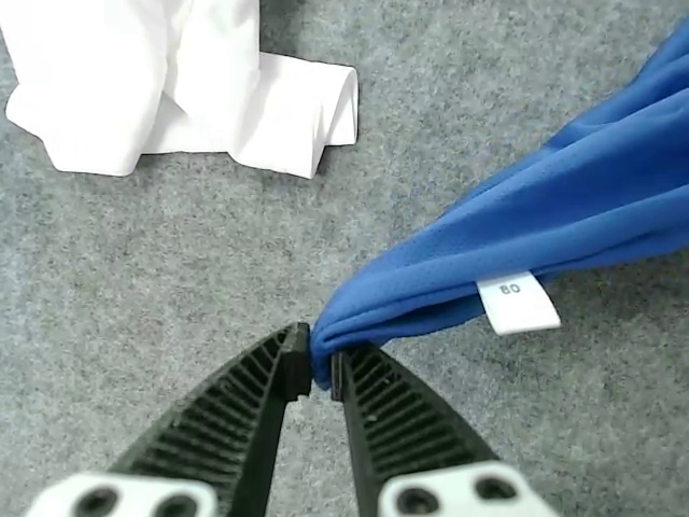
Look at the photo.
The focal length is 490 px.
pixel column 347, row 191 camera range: 0.197 m.
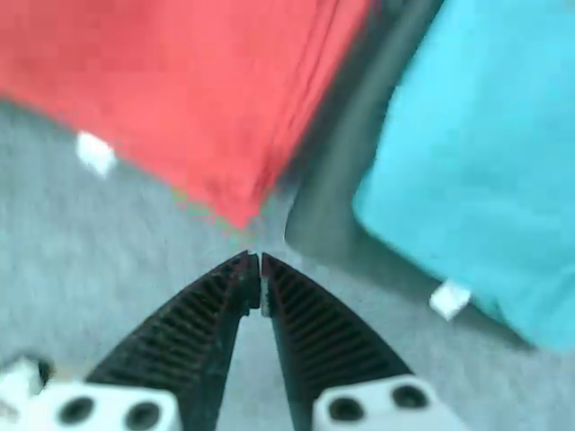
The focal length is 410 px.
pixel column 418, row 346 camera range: 0.266 m.
